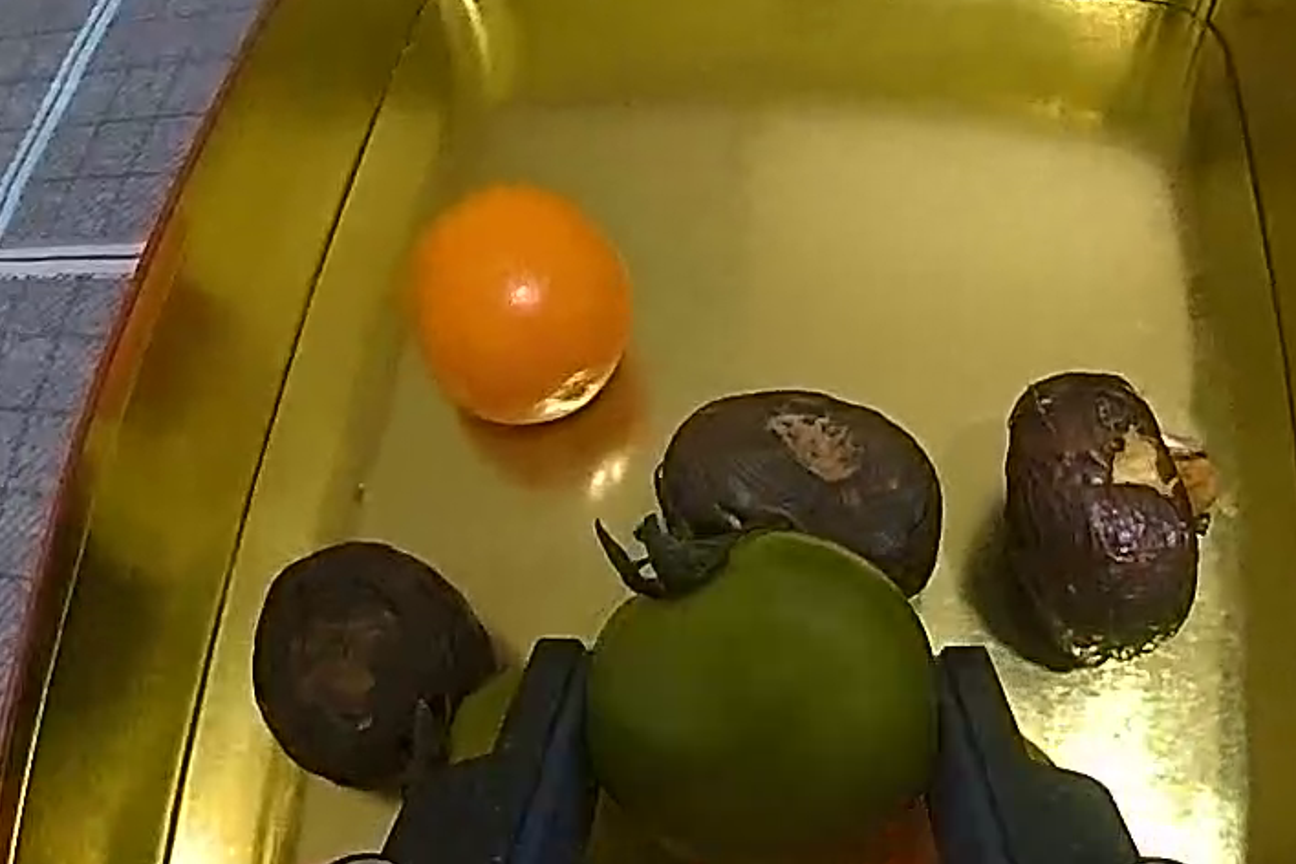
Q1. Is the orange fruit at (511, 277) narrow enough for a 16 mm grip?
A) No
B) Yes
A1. A

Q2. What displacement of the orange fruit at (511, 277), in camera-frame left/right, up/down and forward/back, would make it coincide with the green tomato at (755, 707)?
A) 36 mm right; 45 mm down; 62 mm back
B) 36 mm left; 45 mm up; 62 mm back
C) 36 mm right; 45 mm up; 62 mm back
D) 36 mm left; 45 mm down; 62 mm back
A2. A

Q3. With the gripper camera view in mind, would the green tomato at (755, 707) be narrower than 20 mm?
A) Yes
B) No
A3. B

